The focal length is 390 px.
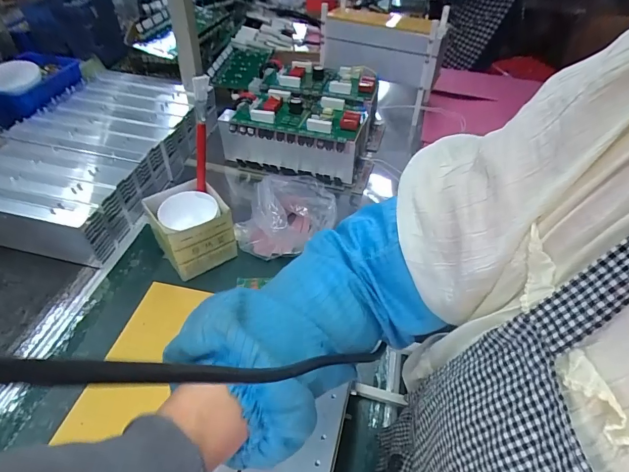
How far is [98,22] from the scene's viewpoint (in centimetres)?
105.0

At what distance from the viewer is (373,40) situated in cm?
98.0

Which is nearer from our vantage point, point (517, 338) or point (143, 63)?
point (517, 338)

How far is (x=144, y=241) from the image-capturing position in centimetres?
72.4

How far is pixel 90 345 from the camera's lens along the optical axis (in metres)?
0.583

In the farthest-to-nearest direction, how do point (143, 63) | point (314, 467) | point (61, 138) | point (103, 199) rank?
point (143, 63), point (61, 138), point (103, 199), point (314, 467)

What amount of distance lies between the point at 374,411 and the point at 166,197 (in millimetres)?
468

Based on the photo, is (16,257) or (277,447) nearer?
(277,447)

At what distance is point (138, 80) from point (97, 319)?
24.98 inches

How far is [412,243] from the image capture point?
0.263 m

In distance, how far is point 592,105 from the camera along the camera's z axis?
19.2 cm

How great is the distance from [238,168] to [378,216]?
0.654 metres

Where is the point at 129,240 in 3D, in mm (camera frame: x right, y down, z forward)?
(-345, 8, 729)

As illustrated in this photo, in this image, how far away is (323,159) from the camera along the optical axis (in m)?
0.793

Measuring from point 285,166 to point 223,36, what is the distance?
69.4cm

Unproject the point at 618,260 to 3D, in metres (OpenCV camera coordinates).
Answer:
(0.130, 0.010, 0.167)

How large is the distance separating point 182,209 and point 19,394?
0.346 m

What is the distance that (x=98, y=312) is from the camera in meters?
0.615

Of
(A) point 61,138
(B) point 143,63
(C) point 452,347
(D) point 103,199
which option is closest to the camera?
(C) point 452,347

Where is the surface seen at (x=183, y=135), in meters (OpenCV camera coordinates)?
(-0.289, -0.221, 0.859)

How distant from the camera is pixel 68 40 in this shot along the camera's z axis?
1069 mm

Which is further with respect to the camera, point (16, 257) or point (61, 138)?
point (61, 138)

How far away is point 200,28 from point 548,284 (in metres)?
1.334
